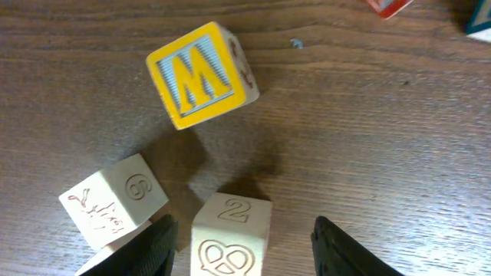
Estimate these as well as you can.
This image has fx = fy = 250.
[request] Hauling the yellow-faced block at (x=198, y=66) over to the blue-edged block at (x=478, y=31), which side of the yellow-faced block at (x=198, y=66) is the trailing side, left or right?
[reply] left
[request] If the arm must approach the blue-edged block at (x=478, y=31) from the side without crossing over the yellow-faced block at (x=198, y=66) in the image, should it come from the right or left?
[reply] right
